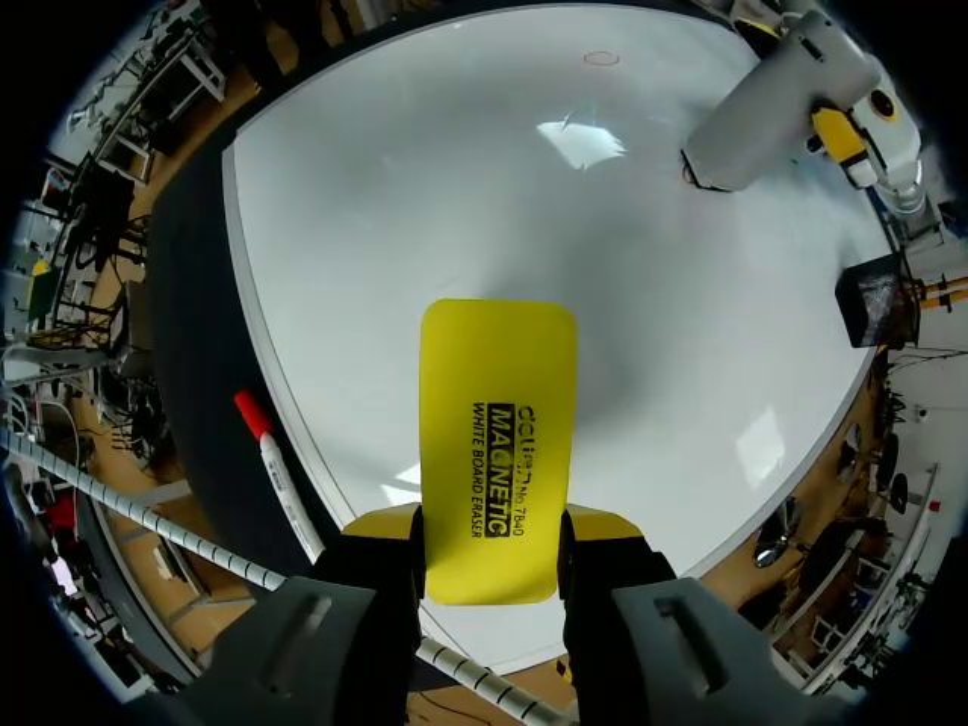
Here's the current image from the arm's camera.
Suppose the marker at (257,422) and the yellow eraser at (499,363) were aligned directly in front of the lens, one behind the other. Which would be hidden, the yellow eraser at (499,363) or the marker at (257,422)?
The marker
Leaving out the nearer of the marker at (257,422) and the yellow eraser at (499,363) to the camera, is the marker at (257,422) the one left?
Yes
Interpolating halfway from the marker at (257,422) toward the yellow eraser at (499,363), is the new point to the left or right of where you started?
Right
